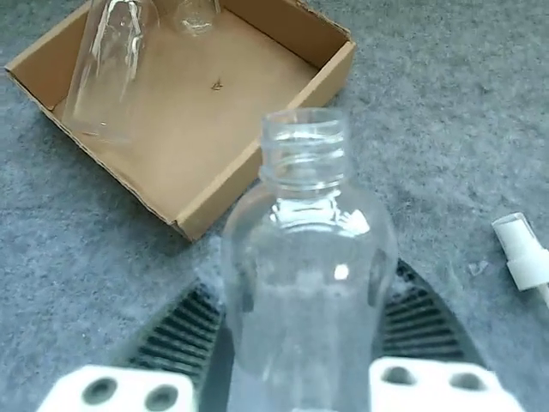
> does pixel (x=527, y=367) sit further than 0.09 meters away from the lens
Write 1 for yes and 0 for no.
1
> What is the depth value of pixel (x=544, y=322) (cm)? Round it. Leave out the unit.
22
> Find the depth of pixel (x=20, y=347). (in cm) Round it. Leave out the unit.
21
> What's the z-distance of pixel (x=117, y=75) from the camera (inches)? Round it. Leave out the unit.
11
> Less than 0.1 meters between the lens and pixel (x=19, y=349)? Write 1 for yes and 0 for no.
0
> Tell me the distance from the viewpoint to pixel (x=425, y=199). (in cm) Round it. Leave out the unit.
24
